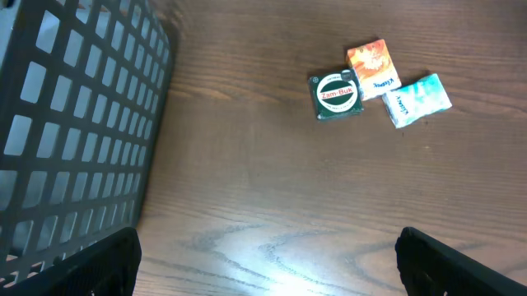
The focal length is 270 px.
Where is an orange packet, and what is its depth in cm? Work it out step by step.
Position in the image: (368, 57)
Opposite edges: (363, 45), (382, 93)
Size in the image = √((382 - 363)² + (93 - 45)²) = 52 px
Real size ≈ 7.4 cm
Depth = focal length · real size / size in the image = 270 · 7.4 / 52 = 38.4 cm
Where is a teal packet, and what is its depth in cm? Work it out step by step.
Position in the image: (417, 99)
Opposite edges: (389, 112), (444, 89)
Size in the image = √((444 - 389)² + (112 - 89)²) = 60 px
Real size ≈ 7.7 cm
Depth = focal length · real size / size in the image = 270 · 7.7 / 60 = 34.6 cm
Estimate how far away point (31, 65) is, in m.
0.163
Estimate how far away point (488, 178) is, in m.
0.368
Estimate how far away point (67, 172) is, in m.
0.213
